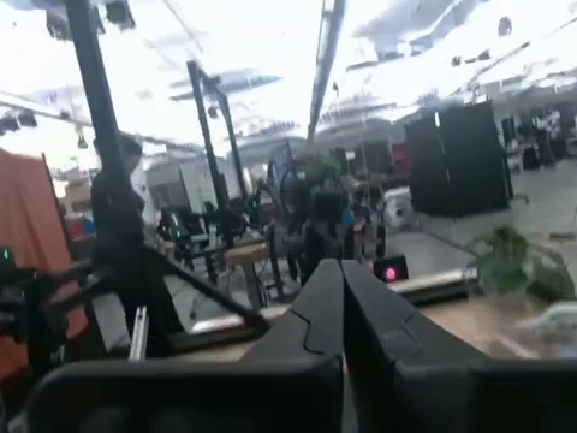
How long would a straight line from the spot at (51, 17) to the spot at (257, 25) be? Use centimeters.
Roughly 185.8 centimeters in a straight line.
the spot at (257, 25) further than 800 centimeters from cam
No
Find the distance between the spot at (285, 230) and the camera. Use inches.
Looks like 24.9 inches.
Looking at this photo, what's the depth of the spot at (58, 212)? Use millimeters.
It's roughly 2394 millimeters from the lens.
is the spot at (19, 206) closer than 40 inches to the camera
No
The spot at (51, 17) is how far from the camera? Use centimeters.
Somewhere near 329.0 centimeters.
